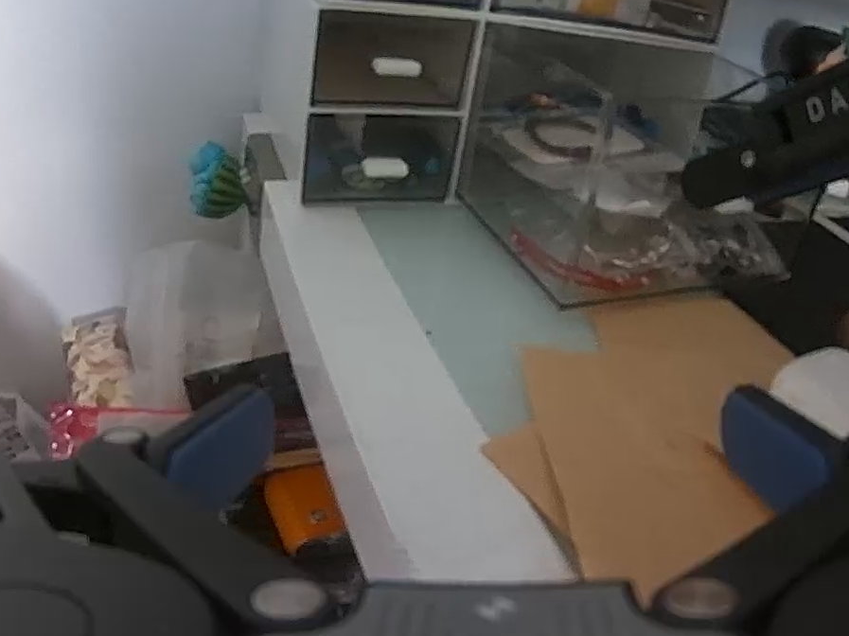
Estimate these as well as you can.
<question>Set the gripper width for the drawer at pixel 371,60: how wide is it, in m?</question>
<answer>Roughly 0.039 metres.</answer>
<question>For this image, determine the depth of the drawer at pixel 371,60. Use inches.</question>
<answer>Roughly 11.3 inches.</answer>
